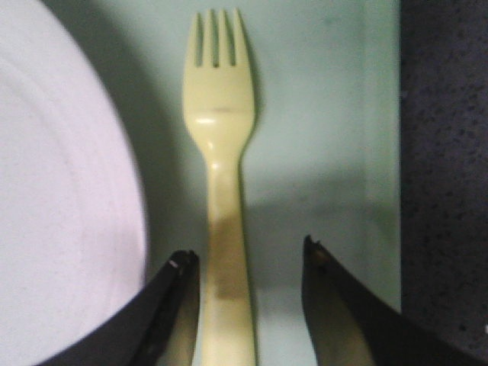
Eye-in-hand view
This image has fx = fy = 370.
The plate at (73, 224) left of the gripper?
Yes.
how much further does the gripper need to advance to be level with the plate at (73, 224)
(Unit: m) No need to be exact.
0.04 metres along the approach axis.
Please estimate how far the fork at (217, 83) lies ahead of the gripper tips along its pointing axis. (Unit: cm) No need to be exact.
5 centimetres forward.
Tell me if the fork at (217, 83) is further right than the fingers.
No.
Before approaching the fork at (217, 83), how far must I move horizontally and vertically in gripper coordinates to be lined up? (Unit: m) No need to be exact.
Move 0.01 metres left and 0.05 metres up.
